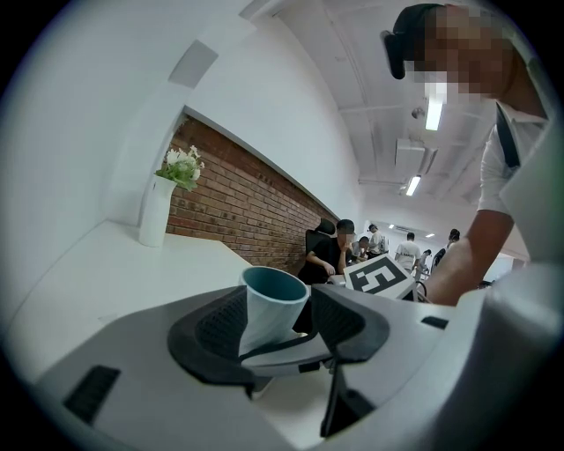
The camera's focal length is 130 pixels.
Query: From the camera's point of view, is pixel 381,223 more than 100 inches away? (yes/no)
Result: Yes.
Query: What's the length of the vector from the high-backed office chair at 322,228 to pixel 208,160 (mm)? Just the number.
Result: 1330
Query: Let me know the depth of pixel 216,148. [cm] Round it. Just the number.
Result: 76
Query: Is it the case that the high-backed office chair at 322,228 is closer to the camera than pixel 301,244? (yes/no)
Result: Yes.
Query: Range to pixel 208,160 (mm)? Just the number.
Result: 754
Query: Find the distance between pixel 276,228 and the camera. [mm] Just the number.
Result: 1390
